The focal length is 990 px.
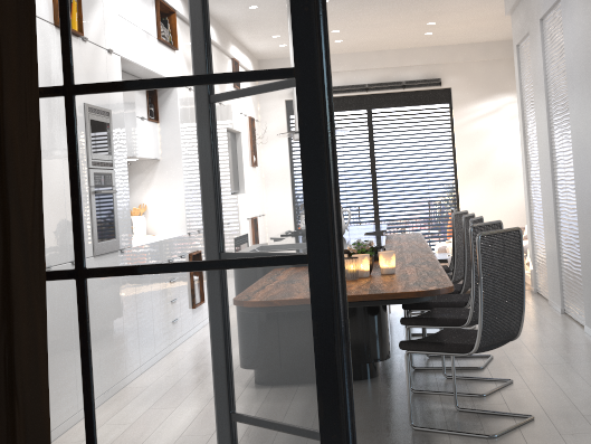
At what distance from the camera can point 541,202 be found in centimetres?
994

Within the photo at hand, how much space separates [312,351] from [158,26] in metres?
1.00

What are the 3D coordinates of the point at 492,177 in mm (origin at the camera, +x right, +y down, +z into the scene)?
(2998, -683, 15025)

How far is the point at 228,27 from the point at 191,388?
3.29 ft

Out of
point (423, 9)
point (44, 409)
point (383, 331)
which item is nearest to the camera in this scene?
point (44, 409)

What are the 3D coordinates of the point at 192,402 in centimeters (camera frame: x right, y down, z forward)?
(-28, 49, 277)

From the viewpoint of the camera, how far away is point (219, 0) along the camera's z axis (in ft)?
8.94

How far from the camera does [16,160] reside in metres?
2.40

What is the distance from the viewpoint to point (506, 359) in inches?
276

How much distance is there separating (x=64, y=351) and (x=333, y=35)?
10.9m

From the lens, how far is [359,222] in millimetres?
15445

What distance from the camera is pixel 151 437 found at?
110 inches

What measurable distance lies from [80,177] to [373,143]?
500 inches

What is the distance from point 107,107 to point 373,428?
3067mm

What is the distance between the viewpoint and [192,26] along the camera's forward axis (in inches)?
108

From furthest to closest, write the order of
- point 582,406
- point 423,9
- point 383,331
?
point 423,9 > point 383,331 > point 582,406

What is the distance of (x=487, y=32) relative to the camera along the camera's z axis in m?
14.0

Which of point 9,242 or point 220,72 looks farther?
point 220,72

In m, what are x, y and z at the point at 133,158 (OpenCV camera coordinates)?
(-0.45, -0.18, 2.76)

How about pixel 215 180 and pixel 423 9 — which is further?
pixel 423 9

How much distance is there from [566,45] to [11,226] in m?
6.21

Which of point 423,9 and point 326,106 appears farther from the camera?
point 423,9

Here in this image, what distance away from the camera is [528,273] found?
42.4 ft
